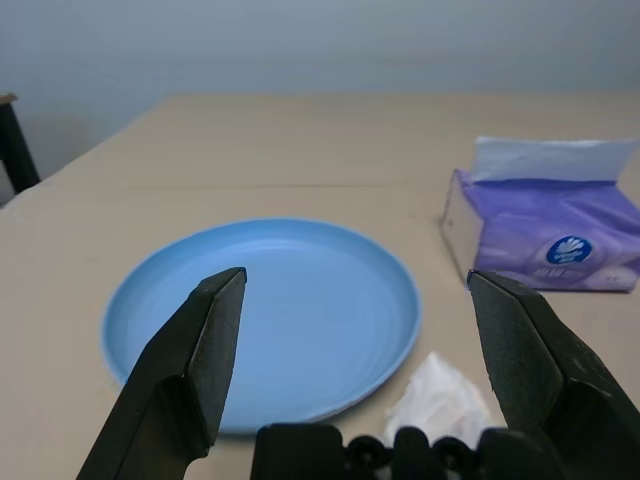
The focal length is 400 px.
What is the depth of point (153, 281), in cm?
26.9
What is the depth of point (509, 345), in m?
0.095
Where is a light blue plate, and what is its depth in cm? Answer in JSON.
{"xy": [330, 324], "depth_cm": 24.5}
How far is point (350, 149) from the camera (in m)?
0.569
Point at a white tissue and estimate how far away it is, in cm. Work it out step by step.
Pixel: (503, 159)
Endpoints: (475, 159), (629, 159)
Size in the image = 629 - 475 = 154 px
True size: about 10.2 cm
Distance = focal length * true size / size in the image = 400 * 10.2 / 154 = 26.5 cm
